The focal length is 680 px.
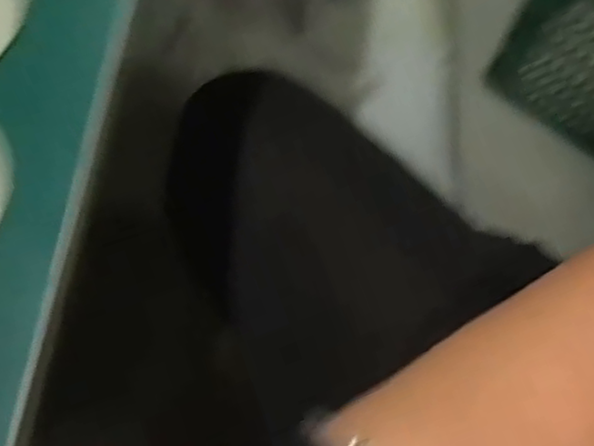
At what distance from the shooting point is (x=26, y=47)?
341 mm

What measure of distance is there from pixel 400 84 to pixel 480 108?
15.4 cm

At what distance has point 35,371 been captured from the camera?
0.307 meters

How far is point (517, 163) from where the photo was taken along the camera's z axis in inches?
40.80

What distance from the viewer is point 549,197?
1.034 metres

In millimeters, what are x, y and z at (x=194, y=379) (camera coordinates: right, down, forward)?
(-71, 108, 486)

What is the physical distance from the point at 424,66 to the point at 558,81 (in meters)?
0.191

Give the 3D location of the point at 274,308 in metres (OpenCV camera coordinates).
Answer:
(-0.016, 0.060, 0.492)

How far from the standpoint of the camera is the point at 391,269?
491 millimetres

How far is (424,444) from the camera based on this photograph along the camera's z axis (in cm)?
22.3

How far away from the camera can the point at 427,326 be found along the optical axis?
483 mm

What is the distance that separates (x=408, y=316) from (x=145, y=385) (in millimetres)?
184

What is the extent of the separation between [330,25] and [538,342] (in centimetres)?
77.0

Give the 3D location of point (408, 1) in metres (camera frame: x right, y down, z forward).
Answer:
(0.163, -0.323, 0.971)

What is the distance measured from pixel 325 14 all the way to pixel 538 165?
40.3 cm

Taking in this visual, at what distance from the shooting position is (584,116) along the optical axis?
3.393ft

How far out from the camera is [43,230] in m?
0.339

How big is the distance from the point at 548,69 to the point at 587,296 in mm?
765
